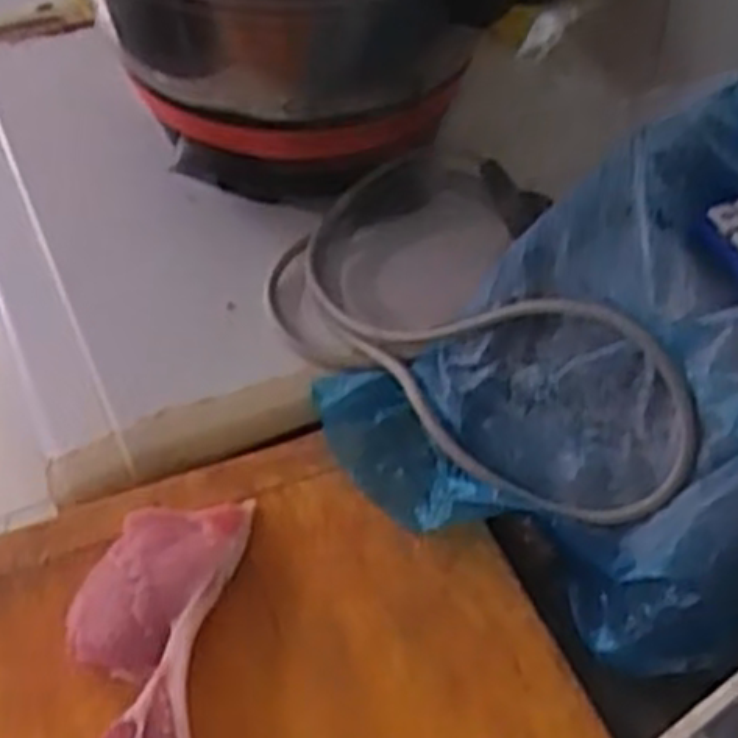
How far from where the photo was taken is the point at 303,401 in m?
0.690

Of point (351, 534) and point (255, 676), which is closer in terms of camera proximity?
point (255, 676)

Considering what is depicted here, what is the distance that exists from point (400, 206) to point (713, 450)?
34.1 cm

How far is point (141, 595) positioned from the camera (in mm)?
565

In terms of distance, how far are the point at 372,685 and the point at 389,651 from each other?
20 millimetres

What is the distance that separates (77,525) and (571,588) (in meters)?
0.269

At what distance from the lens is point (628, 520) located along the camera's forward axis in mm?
570

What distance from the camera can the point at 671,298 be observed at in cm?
57.3

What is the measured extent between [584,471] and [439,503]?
0.264ft

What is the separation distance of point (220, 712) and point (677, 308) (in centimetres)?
30.1

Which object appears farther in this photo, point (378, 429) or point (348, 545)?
point (378, 429)

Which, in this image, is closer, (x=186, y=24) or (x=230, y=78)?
(x=186, y=24)

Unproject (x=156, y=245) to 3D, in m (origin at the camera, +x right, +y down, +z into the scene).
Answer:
(-0.178, -0.103, 0.964)

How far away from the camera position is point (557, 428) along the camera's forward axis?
0.606 m

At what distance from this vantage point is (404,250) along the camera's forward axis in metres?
0.804

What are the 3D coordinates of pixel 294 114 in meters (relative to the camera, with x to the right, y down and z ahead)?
(-0.047, -0.161, 0.724)

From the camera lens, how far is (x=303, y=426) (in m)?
0.682

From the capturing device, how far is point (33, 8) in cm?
101.4

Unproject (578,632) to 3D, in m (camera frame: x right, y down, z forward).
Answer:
(0.108, 0.136, 0.575)

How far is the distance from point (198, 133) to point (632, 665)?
439mm

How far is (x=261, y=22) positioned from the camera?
0.659 meters

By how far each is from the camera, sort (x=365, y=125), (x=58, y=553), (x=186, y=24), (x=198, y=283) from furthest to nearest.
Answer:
1. (x=198, y=283)
2. (x=365, y=125)
3. (x=186, y=24)
4. (x=58, y=553)

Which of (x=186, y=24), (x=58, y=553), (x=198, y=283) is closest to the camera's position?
(x=58, y=553)
